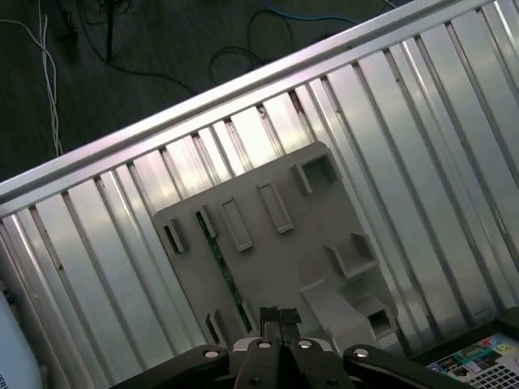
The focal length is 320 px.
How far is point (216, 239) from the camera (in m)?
0.349
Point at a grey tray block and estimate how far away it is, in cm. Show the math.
Location: (281, 223)
Opposite edges: (192, 308), (363, 234)
Apparent span = sqrt((363 - 192)^2 + (308 - 234)^2) = 186 px
True span: about 19.8 cm
Depth = focal length * true span / apparent span = 320 * 19.8 / 186 = 34.1 cm
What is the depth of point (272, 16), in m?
1.200
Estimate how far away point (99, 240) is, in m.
0.354
